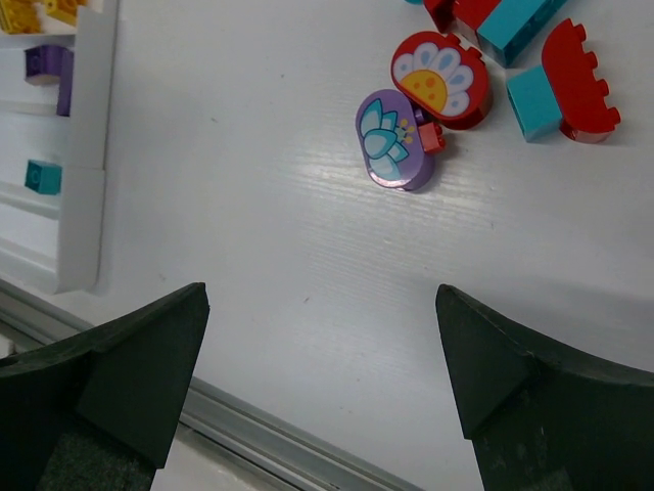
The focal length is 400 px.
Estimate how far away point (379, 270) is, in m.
0.292
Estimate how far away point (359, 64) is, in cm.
29.0
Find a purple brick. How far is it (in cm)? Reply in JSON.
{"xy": [44, 58], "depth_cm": 41.6}
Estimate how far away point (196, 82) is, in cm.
35.9
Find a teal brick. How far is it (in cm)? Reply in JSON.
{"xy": [536, 109], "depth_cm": 21.3}
